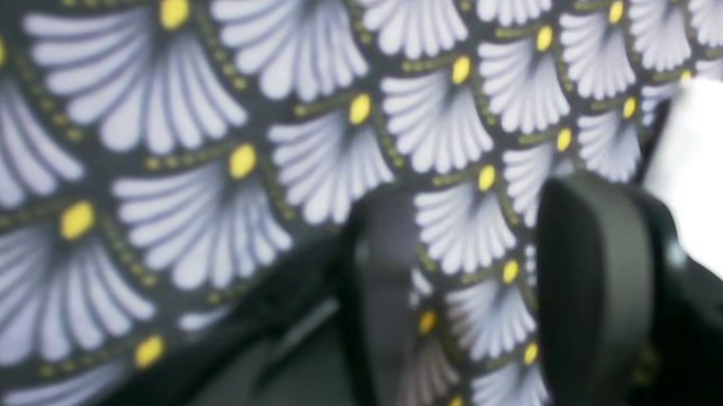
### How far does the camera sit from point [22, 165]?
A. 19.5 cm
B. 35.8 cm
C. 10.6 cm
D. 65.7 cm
C

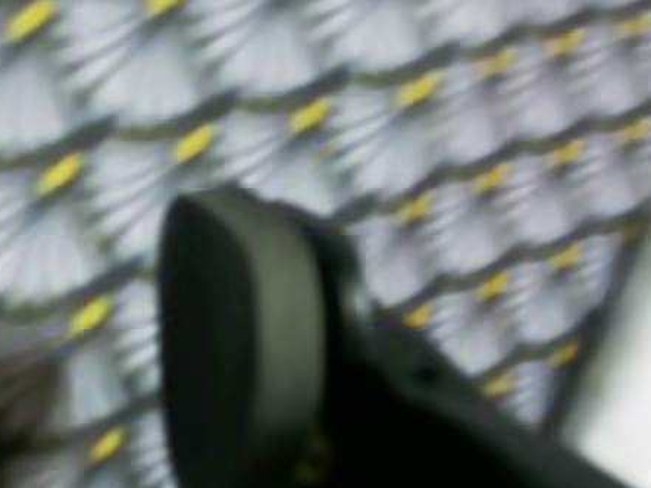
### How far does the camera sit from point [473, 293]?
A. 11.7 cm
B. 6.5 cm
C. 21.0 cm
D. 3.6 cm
C

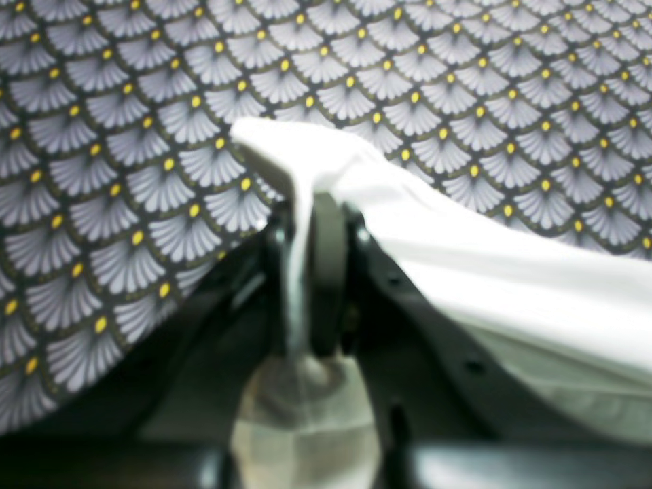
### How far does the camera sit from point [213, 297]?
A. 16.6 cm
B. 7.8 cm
B

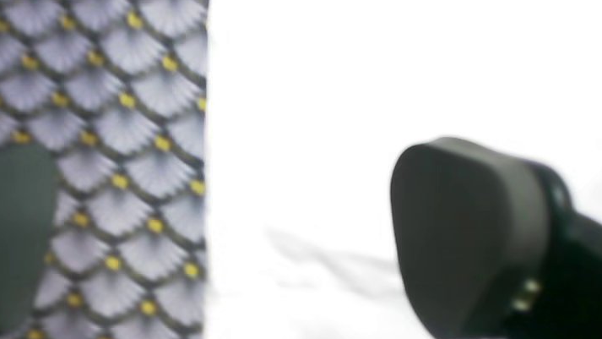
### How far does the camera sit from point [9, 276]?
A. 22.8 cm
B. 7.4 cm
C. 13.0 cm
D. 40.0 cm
B

